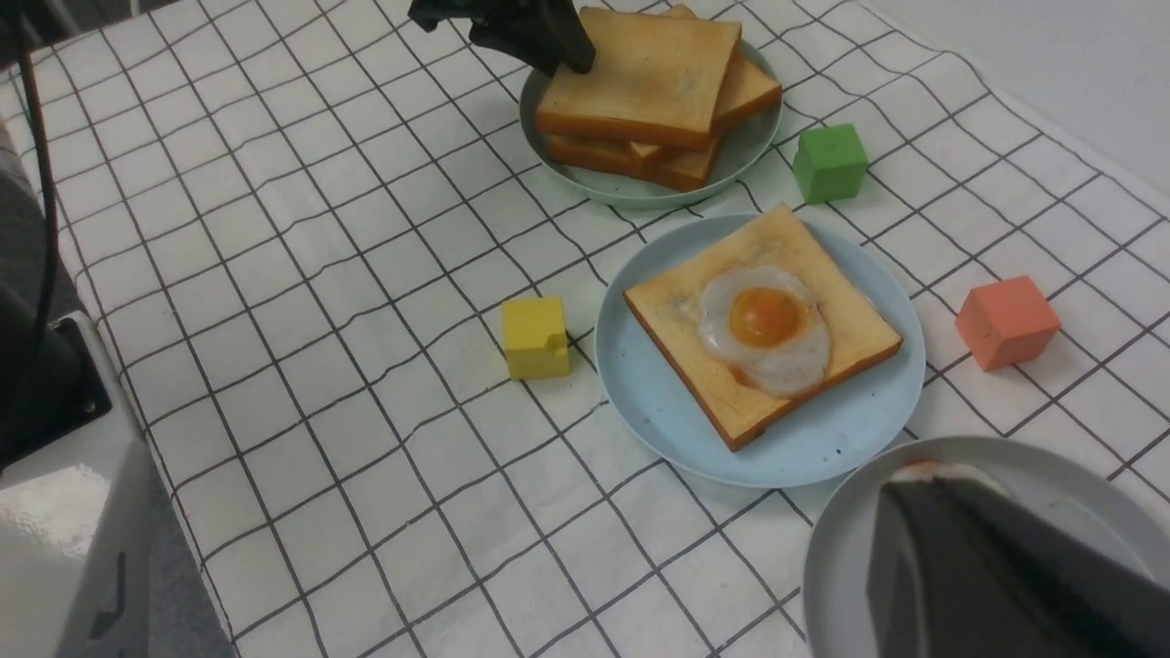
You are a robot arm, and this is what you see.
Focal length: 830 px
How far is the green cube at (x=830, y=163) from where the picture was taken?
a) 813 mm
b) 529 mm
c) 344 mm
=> b
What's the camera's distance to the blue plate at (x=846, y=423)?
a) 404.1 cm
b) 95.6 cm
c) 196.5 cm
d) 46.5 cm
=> d
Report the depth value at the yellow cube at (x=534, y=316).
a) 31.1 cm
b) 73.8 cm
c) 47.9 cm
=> c
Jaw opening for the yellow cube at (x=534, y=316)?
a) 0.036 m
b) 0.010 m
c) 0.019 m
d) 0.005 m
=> a
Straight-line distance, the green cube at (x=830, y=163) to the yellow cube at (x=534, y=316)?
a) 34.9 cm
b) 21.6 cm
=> b
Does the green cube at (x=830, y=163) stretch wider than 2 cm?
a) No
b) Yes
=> b
